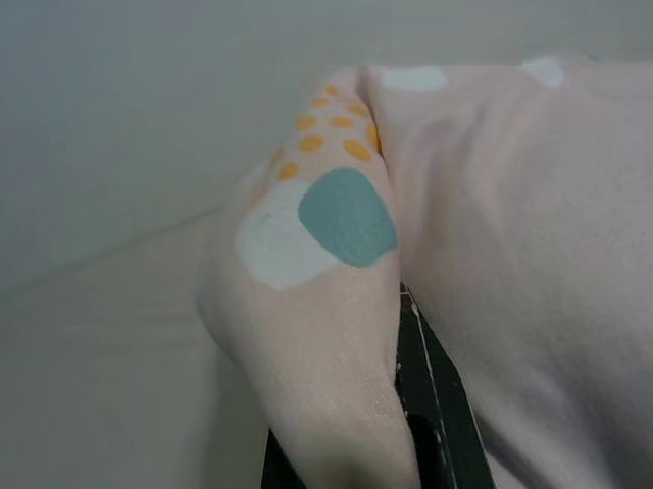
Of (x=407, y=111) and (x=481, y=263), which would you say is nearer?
(x=481, y=263)

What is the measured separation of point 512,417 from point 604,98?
0.315 ft

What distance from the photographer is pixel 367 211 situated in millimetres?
84

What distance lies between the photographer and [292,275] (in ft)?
0.24

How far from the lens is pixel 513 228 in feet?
0.29

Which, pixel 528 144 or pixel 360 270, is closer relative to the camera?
pixel 360 270

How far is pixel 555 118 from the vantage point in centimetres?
11.4

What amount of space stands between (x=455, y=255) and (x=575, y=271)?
0.077ft

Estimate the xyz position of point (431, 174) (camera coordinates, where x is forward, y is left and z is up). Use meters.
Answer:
(0.110, -0.026, 0.018)

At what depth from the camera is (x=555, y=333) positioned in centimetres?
7.7

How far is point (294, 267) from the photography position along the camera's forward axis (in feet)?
0.25

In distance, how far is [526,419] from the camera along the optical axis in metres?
0.08

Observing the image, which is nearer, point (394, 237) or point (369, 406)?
point (369, 406)

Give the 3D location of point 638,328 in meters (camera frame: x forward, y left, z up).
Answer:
(0.070, -0.052, -0.014)

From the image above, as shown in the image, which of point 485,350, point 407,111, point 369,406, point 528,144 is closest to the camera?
point 369,406

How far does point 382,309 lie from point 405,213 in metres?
0.04

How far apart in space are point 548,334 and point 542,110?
7.1cm

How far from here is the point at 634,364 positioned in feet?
0.23

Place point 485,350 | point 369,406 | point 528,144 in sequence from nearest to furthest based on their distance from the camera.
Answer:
1. point 369,406
2. point 485,350
3. point 528,144

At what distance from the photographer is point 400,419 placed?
2.52 inches

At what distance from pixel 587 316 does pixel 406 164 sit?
0.193 feet

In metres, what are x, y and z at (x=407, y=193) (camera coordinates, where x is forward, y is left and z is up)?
(0.110, -0.020, 0.013)
